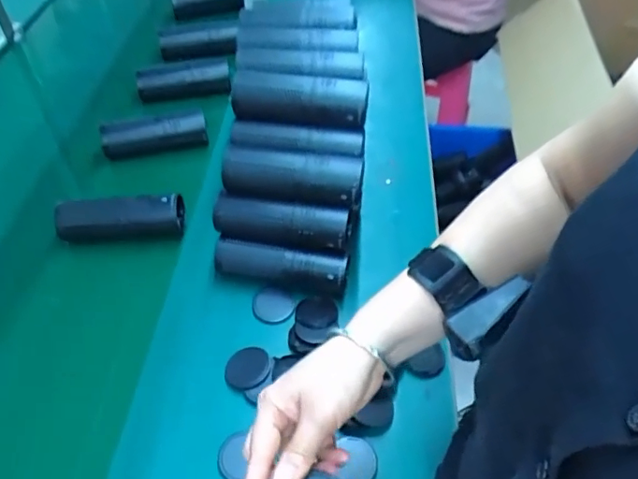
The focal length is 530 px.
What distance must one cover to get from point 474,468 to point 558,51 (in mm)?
1396

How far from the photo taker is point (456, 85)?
6.425ft

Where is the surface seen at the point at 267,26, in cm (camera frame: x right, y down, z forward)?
(-7.2, -29.6, 74.2)

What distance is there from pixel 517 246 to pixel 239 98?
1.263 ft

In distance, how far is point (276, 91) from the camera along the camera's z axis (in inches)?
24.94

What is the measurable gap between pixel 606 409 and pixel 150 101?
98.3 cm

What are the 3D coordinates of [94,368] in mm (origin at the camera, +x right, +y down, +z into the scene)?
(-267, 154, 637)

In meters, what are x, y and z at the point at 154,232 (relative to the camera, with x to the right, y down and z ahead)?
(-0.228, -0.010, 0.742)

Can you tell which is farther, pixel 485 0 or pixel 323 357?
pixel 485 0

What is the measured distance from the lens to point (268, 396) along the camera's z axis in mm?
381

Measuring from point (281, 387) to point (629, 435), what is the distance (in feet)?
0.813

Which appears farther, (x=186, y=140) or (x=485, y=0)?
(x=485, y=0)

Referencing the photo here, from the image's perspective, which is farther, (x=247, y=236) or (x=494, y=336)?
(x=247, y=236)

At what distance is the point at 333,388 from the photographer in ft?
1.210

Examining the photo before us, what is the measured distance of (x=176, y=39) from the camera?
1075 mm

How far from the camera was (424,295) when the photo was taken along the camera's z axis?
0.388m

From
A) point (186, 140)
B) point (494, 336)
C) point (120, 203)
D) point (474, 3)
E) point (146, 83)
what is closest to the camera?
point (494, 336)

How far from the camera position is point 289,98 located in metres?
0.634

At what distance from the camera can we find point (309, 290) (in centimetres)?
66.0

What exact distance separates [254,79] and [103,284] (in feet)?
1.086

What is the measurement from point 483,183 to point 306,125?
36.49 inches

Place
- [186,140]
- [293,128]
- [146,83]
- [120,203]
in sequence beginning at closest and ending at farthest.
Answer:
[293,128] < [120,203] < [186,140] < [146,83]

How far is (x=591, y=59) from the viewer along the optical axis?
144.1 cm
